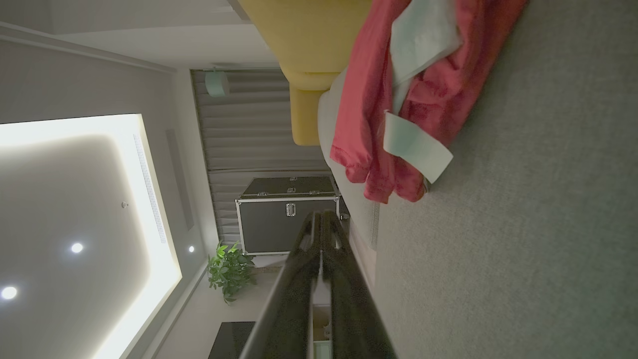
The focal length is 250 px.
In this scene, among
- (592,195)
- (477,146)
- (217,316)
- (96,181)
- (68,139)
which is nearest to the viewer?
(592,195)

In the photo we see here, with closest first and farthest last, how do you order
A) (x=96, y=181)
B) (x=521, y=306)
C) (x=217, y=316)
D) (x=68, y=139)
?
(x=521, y=306) < (x=68, y=139) < (x=96, y=181) < (x=217, y=316)

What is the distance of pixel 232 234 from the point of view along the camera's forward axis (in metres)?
4.15

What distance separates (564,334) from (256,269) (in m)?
3.80

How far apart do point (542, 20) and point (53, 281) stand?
2706 millimetres

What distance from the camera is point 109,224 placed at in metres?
2.25

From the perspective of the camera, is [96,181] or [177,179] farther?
[177,179]

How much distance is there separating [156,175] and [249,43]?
6.622ft

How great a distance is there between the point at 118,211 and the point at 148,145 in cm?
82.3

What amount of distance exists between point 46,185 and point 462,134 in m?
2.58

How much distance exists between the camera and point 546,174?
11.9cm

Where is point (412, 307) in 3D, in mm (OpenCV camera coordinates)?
(102, 118, 266)

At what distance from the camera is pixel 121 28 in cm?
150.9

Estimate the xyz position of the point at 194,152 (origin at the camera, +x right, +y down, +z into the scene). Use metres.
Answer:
(-1.842, -0.696, 3.615)

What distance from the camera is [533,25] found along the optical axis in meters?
0.12

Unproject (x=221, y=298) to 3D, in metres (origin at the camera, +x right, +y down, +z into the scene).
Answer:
(-1.360, 1.369, 3.382)

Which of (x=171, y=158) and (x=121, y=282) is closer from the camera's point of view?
(x=121, y=282)

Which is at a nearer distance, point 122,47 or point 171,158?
point 122,47

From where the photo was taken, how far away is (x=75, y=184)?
1.93 metres

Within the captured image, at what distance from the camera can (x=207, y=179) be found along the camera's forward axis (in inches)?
147.95

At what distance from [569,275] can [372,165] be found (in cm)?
13.8

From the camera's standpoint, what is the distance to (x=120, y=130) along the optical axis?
94.23 inches

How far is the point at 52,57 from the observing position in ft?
5.63
